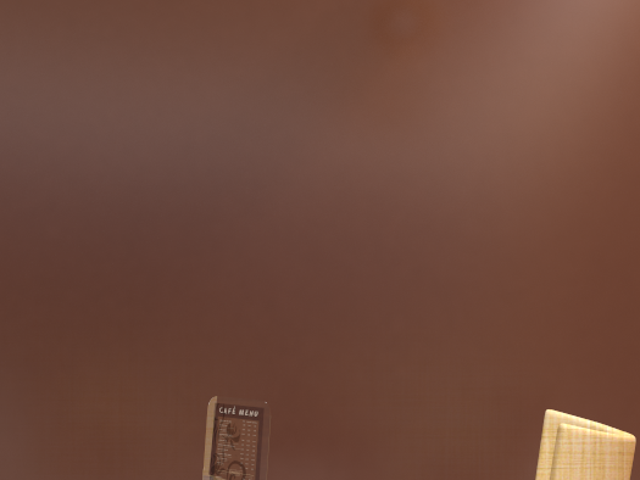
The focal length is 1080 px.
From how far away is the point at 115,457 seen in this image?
4.31 m

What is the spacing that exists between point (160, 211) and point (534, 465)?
181 centimetres

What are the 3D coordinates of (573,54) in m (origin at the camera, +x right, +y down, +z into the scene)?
(1.00, -0.73, 4.35)

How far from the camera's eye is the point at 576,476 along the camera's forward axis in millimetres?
2673

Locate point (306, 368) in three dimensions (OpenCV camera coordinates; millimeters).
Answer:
(-54, 517, 4321)

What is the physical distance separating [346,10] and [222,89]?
0.60 meters

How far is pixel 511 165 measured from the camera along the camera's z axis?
433 cm

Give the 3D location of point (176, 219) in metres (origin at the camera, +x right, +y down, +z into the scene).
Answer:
(-0.58, -0.08, 4.39)

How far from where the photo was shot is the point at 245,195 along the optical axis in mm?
4400

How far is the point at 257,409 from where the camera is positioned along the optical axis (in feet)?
9.47

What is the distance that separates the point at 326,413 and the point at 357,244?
27.3 inches

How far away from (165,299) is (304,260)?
585mm

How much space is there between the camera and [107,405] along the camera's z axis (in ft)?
14.2

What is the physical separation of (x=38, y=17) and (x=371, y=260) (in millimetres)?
1673

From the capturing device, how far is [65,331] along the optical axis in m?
4.35

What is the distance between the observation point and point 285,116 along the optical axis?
4.42m

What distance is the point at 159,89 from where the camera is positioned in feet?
14.6

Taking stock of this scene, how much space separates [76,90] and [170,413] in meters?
1.37
